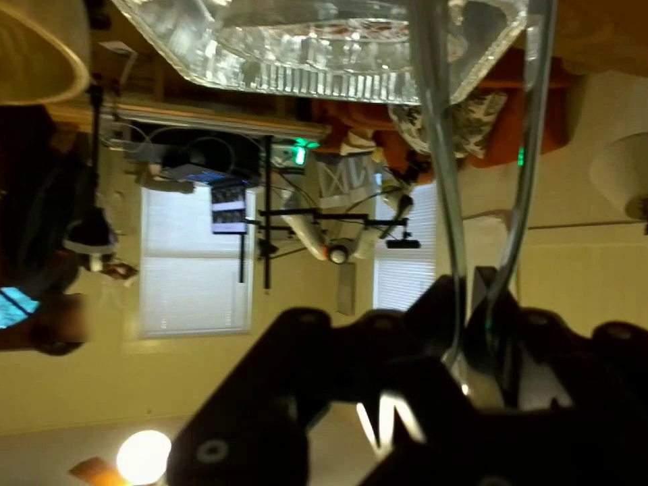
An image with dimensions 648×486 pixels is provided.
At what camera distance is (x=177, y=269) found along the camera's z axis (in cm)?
447.9

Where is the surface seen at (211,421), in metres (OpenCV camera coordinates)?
(-0.020, 0.032, 0.092)

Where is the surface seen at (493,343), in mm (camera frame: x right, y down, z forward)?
(49, 29, 138)

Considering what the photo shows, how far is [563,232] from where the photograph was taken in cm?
193.8

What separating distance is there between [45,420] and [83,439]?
0.374 m

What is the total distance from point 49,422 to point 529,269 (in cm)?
395.0

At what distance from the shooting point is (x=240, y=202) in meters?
2.488

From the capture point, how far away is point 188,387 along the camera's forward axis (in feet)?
14.747

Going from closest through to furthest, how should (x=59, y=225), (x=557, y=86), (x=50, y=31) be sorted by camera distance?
1. (x=50, y=31)
2. (x=557, y=86)
3. (x=59, y=225)

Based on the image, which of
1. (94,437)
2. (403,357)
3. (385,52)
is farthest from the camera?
(94,437)

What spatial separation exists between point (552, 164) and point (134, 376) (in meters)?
3.784

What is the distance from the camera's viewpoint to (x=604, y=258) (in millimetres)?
1750

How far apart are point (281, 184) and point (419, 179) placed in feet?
2.531

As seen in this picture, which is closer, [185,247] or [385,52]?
[385,52]

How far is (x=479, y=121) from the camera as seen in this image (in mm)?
2020

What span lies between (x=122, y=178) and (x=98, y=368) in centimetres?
159.4

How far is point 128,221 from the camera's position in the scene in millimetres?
4347

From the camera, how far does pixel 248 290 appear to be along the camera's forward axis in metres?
4.525

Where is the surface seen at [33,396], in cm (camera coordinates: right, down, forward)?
(-229.2, 122.2, 416.9)

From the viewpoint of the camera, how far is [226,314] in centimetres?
459.4

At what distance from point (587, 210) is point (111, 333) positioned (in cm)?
383.6

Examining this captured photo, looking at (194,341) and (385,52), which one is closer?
(385,52)
